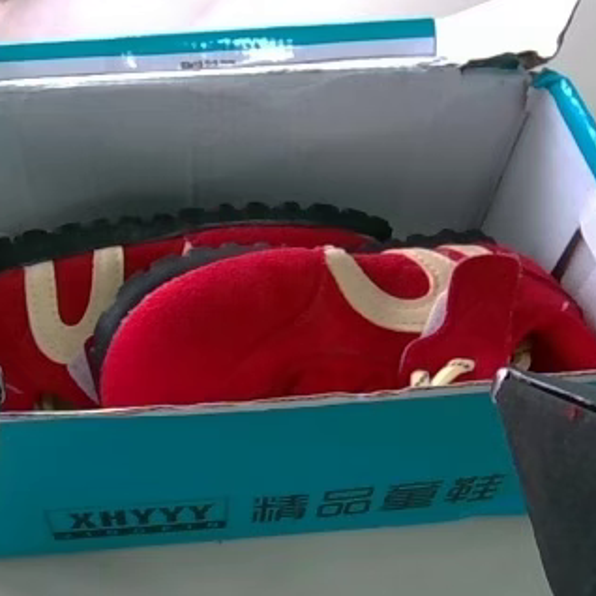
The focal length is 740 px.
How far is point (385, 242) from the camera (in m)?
0.241
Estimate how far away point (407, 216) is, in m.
0.283
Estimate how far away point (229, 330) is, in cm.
20.7
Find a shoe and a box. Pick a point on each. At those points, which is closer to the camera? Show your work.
Shoe: pixel (223, 327), depth ≈ 20.6 cm
Box: pixel (428, 122), depth ≈ 25.5 cm
Comparison: 20.6 < 25.5
Closer: shoe
